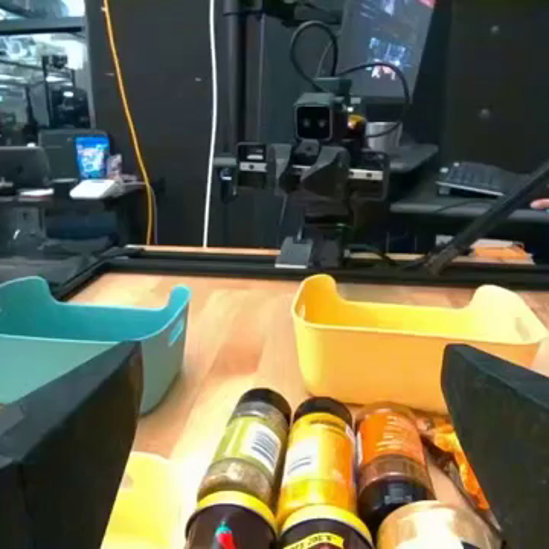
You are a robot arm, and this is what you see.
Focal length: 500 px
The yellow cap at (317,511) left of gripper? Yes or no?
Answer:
no
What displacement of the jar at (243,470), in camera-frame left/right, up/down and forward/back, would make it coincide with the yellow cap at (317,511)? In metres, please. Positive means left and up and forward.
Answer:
-0.039, -0.007, -0.039
